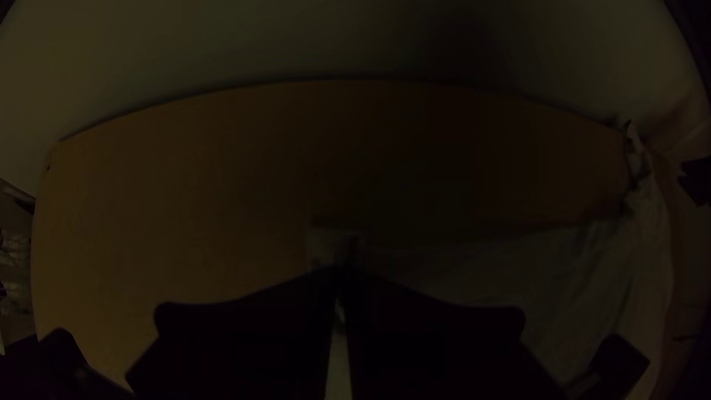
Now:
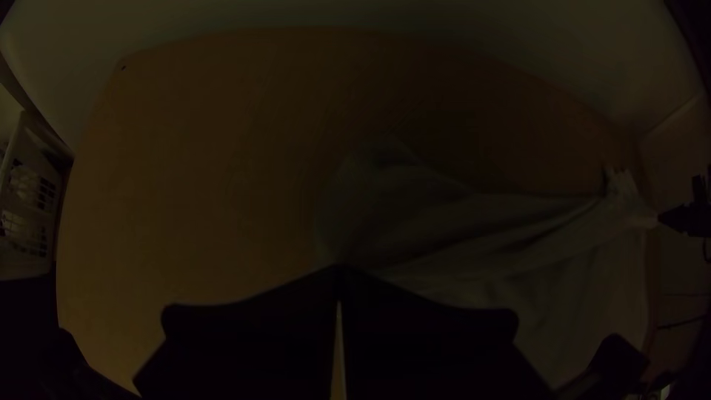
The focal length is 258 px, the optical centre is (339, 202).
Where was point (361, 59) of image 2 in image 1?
[314, 156]
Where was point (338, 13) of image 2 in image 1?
[281, 49]
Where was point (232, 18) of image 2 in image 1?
[136, 87]
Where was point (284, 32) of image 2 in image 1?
[195, 107]
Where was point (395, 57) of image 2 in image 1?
[380, 137]
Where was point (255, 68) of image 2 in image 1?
[152, 195]
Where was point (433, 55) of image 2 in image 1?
[451, 117]
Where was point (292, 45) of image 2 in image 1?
[203, 137]
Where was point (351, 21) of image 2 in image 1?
[307, 57]
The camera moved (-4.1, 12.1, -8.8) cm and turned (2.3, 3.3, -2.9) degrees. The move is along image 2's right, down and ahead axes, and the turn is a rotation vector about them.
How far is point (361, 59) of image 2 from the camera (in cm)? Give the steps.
Match in image 1: (314, 156)
Lens distortion: too large to triangulate
Estimated depth ≈ 22.3 cm
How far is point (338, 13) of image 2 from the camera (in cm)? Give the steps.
Match in image 1: (281, 49)
Lens distortion: too large to triangulate
Estimated depth ≈ 23.8 cm
